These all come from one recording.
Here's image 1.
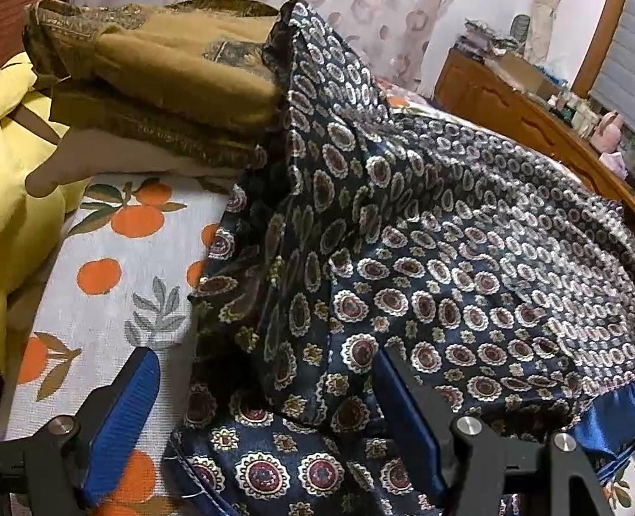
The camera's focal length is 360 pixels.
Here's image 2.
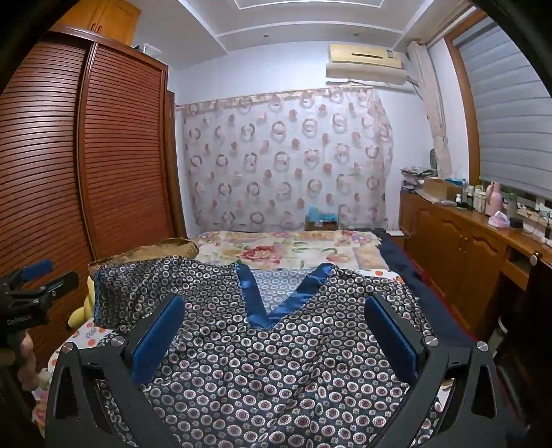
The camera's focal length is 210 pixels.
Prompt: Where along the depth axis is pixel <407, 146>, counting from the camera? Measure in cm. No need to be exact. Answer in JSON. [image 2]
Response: {"answer_cm": 183}

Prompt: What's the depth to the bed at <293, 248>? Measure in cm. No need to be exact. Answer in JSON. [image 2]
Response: {"answer_cm": 136}

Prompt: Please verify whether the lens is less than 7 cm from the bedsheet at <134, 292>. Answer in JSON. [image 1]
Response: {"answer": false}

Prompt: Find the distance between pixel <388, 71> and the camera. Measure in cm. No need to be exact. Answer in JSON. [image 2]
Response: {"answer_cm": 145}

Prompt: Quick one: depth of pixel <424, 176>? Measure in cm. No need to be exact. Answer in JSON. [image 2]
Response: {"answer_cm": 158}

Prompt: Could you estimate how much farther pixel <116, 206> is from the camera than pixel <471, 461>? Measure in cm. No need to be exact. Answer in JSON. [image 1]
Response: {"answer_cm": 9}

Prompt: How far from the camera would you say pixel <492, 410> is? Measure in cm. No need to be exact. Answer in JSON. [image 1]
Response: {"answer_cm": 12}

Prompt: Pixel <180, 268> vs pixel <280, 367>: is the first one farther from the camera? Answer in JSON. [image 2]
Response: {"answer": true}

